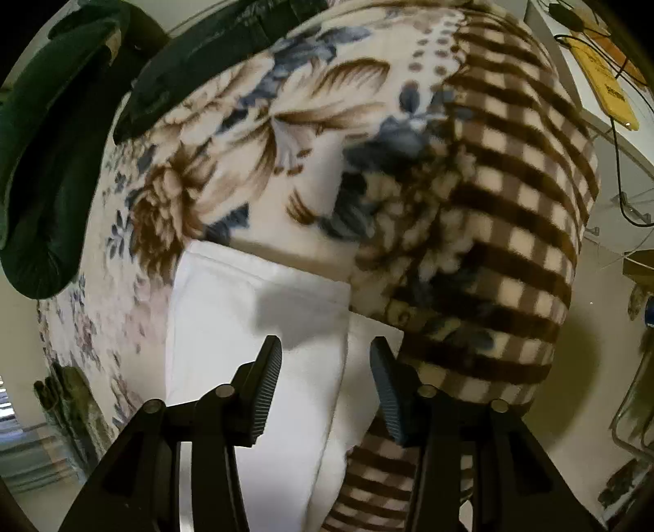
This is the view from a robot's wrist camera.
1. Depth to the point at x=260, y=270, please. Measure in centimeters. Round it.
17 centimeters
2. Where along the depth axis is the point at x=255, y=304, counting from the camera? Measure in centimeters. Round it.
17 centimeters
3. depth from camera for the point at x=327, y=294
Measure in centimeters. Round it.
16 centimeters
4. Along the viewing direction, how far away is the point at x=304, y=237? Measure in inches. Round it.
7 inches
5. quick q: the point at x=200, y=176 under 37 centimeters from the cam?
yes
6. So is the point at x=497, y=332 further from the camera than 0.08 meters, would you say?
yes
